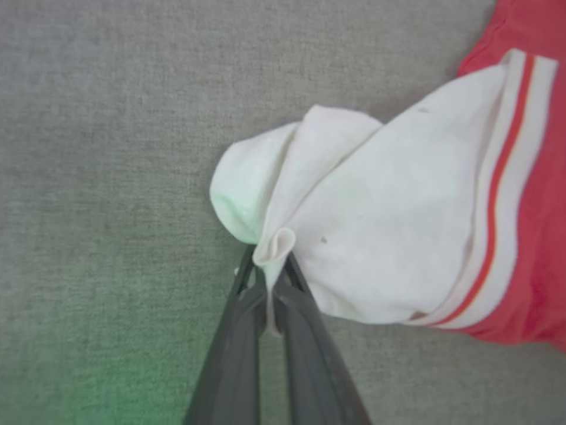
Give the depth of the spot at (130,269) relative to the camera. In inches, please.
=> 3.5
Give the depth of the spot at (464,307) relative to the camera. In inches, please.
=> 4.2
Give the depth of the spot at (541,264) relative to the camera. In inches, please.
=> 5.0
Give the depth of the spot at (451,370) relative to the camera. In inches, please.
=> 4.4
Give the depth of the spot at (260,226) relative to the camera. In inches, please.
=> 3.8
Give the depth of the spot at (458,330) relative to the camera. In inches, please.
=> 4.5
